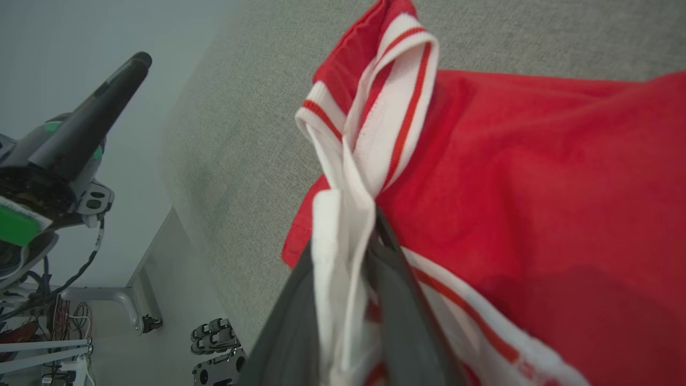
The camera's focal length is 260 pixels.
pixel x=537, y=51 distance to camera: 4.9 inches
pixel x=547, y=44 distance to camera: 4.8 inches
pixel x=448, y=59 distance to camera: 6.4 inches
pixel x=534, y=35 distance to camera: 5.1 inches
pixel x=556, y=56 distance to camera: 4.6 inches
pixel x=574, y=53 distance to camera: 4.4 inches
camera range to pixel x=611, y=17: 4.2 inches
dist pixel x=547, y=44 to pixel x=574, y=53: 0.6 inches
